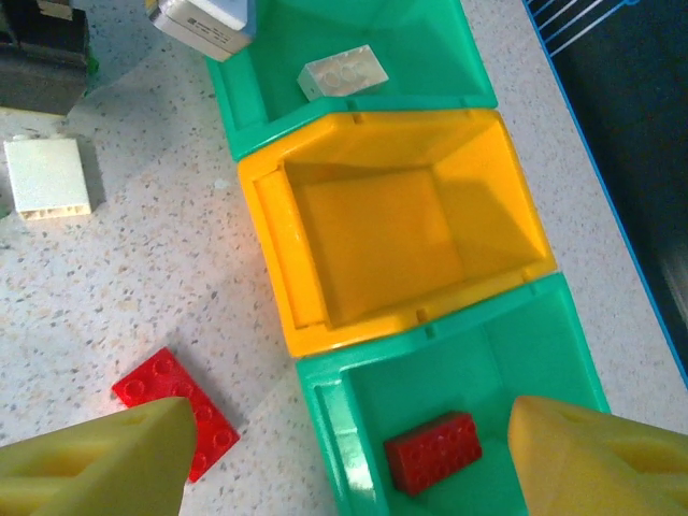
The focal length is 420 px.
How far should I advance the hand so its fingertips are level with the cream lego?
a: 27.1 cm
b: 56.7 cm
a

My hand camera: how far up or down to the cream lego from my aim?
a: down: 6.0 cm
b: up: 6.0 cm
b

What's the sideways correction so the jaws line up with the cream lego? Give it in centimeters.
left: 0.5 cm

